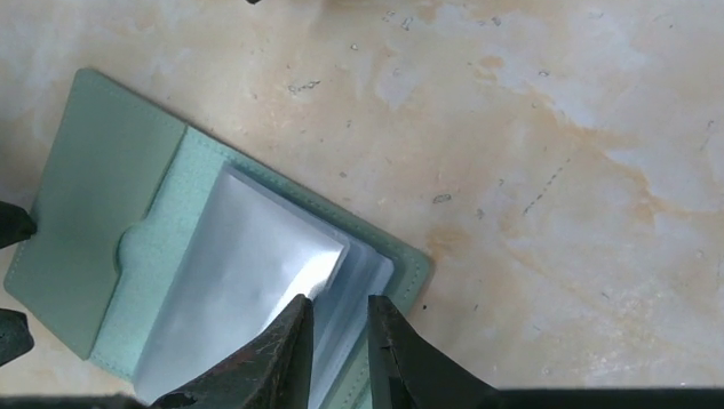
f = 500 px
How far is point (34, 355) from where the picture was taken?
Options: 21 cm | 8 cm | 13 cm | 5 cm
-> 21 cm
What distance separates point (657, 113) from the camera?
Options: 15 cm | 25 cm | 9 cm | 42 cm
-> 15 cm
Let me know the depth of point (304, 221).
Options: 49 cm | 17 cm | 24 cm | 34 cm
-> 17 cm
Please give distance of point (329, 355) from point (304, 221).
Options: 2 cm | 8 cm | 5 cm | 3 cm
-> 5 cm
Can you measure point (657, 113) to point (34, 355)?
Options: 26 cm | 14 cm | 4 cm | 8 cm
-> 26 cm
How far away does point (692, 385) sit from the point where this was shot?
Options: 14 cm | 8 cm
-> 14 cm
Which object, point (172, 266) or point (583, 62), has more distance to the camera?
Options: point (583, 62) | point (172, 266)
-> point (172, 266)
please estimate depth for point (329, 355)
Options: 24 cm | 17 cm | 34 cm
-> 17 cm
